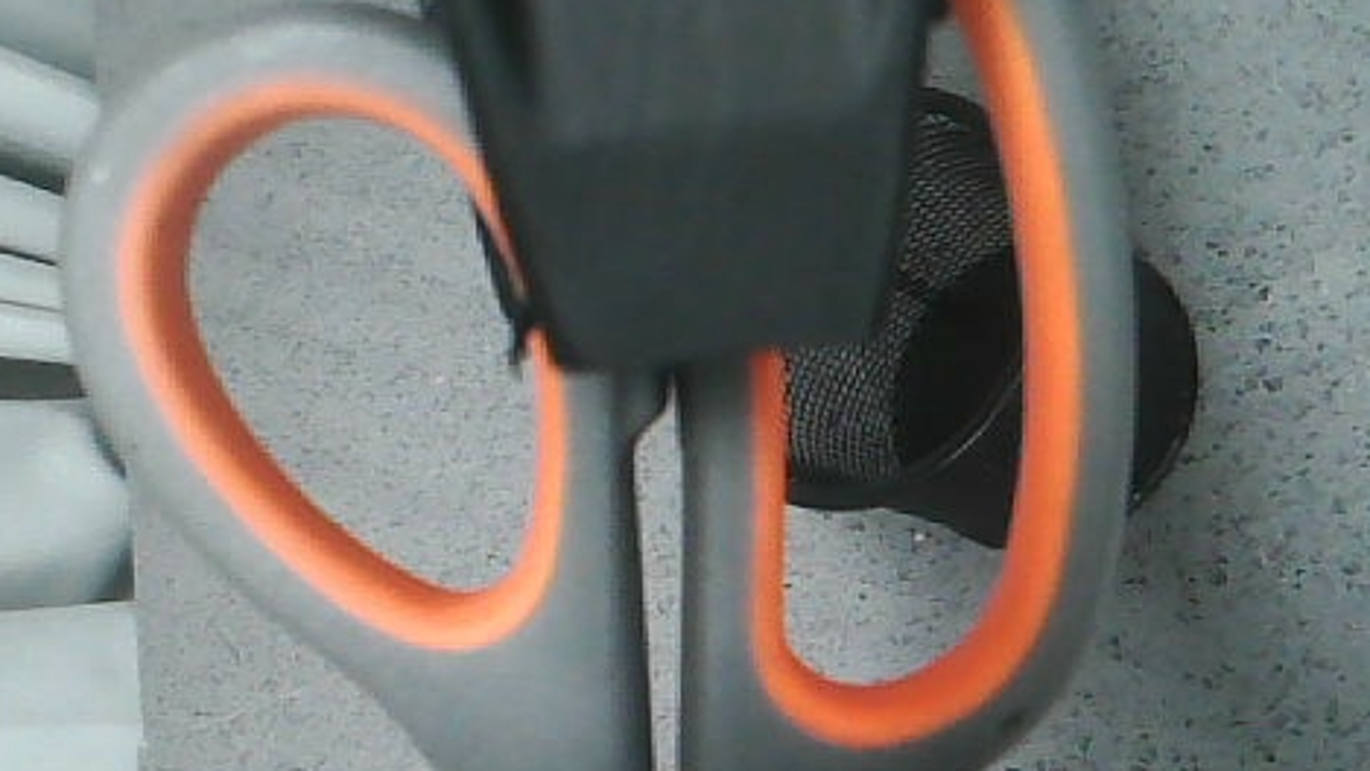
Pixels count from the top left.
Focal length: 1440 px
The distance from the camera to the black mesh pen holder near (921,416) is 38.7 cm.
